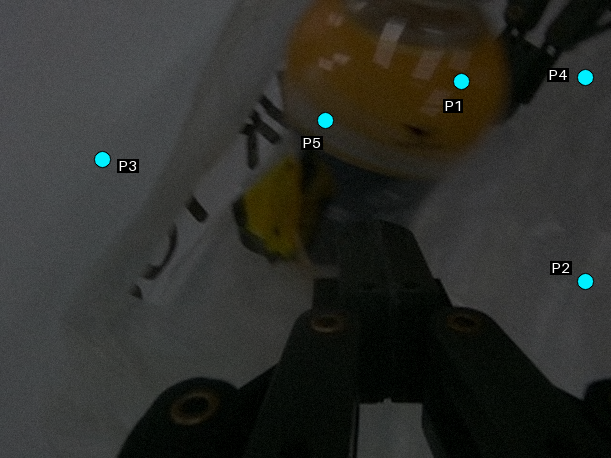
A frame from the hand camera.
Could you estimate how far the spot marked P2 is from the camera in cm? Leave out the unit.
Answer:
21.7
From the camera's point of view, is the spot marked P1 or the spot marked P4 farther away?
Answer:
spot marked P4
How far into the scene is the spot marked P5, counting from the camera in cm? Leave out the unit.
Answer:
10.7
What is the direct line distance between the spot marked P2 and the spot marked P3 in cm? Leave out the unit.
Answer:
27.3
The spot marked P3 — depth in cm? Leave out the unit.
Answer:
23.3
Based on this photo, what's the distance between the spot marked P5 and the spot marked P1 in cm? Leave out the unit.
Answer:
3.5
